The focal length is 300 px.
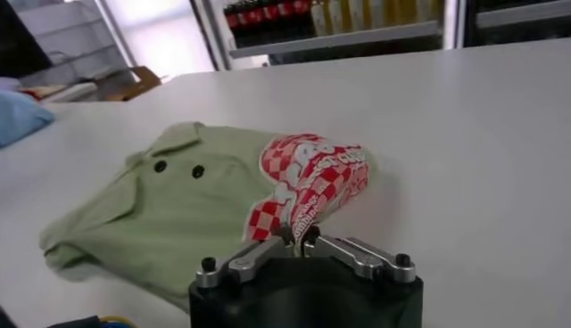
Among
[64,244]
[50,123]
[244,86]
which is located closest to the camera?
[64,244]

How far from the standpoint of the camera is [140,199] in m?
0.312

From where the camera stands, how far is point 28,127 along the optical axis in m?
0.733

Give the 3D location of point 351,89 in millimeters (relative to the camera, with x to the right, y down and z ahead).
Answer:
(97, -119, 452)

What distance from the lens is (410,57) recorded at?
49.1cm

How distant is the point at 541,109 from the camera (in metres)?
0.293

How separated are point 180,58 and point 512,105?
264.5cm

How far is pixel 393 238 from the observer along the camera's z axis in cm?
21.3

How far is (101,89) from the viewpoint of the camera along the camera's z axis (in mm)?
2865

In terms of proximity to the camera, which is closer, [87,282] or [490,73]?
[87,282]

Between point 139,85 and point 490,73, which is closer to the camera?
point 490,73

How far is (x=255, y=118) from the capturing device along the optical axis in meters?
0.457

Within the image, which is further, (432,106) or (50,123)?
(50,123)

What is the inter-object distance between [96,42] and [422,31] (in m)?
3.013

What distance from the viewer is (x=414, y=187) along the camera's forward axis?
250 mm

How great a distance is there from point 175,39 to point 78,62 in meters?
1.068

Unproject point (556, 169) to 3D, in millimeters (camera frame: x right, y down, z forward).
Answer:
(207, 2, 228)

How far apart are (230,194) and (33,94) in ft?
4.751

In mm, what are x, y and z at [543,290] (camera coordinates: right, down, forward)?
(141, 68, 162)

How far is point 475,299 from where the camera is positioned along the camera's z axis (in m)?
0.166

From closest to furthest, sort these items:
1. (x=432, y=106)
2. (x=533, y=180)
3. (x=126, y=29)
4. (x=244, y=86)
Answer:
1. (x=533, y=180)
2. (x=432, y=106)
3. (x=244, y=86)
4. (x=126, y=29)

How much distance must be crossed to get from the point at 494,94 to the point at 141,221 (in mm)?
403

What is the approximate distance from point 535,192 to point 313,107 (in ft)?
0.932
